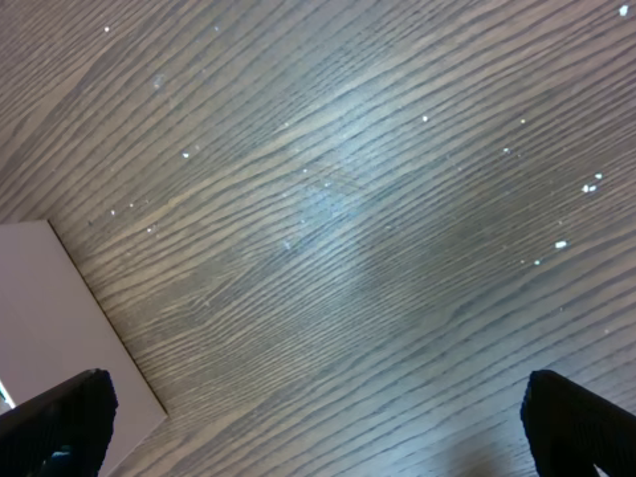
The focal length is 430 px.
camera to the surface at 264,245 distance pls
Roughly 30.9 cm.
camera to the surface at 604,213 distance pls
Roughly 26.4 cm.
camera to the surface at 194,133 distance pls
Roughly 30.8 cm.
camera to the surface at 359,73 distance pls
Roughly 28.1 cm.
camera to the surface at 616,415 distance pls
Roughly 7.0 cm.
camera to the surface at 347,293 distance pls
Roughly 30.2 cm.
